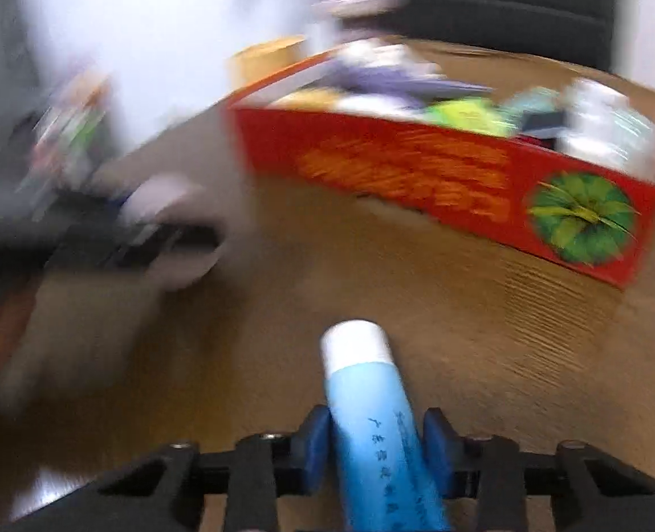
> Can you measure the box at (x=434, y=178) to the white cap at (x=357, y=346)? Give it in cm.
12.7 cm
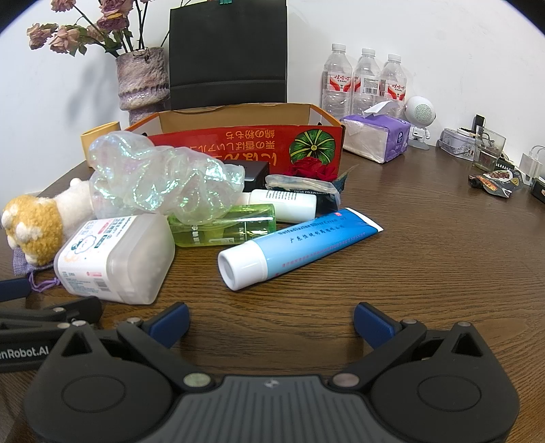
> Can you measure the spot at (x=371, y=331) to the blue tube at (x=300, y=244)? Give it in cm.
8.5 cm
